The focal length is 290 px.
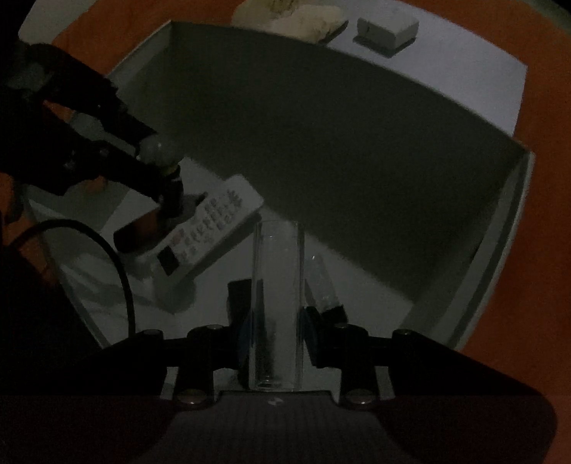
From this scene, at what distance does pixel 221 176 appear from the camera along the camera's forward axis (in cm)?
29.8

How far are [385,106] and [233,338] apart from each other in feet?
0.631

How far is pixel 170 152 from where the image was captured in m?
0.162

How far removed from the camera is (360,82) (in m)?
0.189

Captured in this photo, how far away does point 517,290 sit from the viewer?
0.216 m

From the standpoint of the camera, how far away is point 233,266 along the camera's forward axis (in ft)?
0.877

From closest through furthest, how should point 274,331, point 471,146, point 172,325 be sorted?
point 274,331 → point 471,146 → point 172,325

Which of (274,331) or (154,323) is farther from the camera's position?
(154,323)

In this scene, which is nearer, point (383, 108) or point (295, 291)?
point (295, 291)

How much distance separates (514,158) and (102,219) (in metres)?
0.410

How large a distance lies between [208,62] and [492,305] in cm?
38.3

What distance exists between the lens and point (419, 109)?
176mm

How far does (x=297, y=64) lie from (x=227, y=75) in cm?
10.2

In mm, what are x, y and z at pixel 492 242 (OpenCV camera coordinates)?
(119, 4, 133)

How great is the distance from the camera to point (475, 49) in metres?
0.287

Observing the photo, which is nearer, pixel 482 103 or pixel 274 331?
pixel 274 331

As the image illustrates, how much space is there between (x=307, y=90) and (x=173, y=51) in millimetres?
164

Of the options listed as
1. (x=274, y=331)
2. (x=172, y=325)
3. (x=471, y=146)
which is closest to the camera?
(x=274, y=331)

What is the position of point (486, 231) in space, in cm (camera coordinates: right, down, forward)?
(12.3, -0.3, 14.4)

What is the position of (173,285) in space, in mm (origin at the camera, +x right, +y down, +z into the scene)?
(-107, 50, 255)

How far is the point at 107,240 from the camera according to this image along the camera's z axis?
0.976ft

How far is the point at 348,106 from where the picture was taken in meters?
0.220

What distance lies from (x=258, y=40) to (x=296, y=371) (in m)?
0.246
